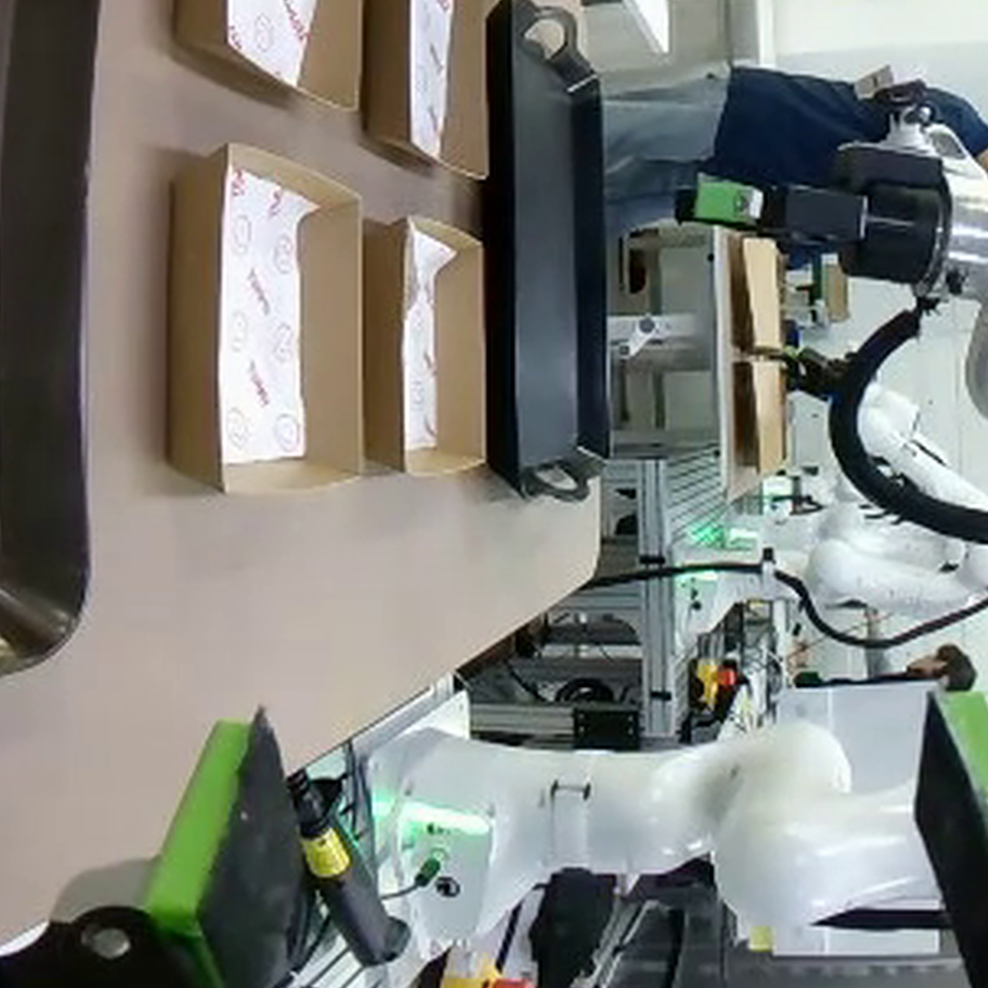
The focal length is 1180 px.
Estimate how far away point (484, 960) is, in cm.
108.3
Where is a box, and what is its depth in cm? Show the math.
Location: (330, 236)
Opposite edges: (265, 154), (265, 490)
Span in the image = 490 - 154 = 336 px
Real span ≈ 15.7 cm
Distance = focal length × real span / span in the image = 1180 × 15.7 / 336 = 55.1 cm
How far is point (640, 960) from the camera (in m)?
3.335
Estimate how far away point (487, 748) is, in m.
1.071
